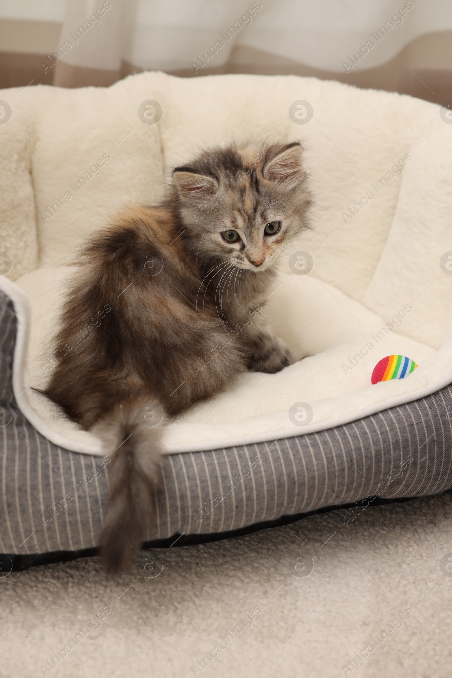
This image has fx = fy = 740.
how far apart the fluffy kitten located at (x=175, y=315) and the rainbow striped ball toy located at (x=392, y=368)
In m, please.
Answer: From the fluffy kitten located at (x=175, y=315) to the rainbow striped ball toy located at (x=392, y=368) it is 0.179 m.
